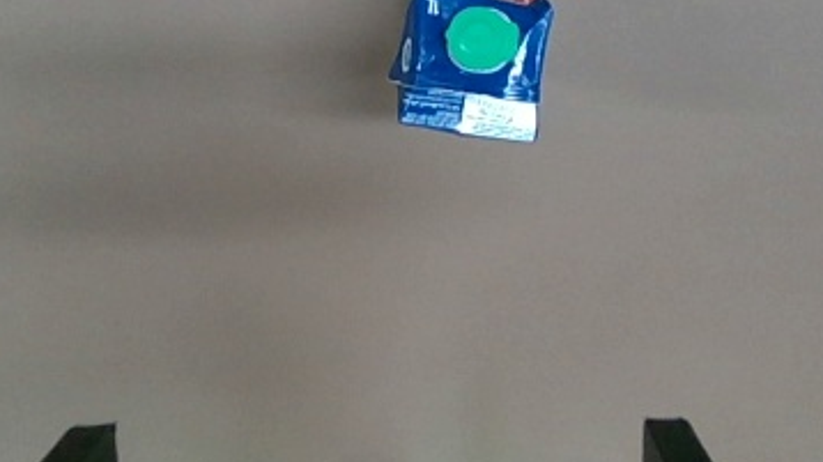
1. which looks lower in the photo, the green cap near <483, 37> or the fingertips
The fingertips.
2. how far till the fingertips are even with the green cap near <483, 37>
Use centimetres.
Roughly 28.0 cm.
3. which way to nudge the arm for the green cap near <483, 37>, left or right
Right.
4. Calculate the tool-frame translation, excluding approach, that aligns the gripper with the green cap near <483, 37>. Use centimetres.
Right: 3.5 cm / up: 6.4 cm.
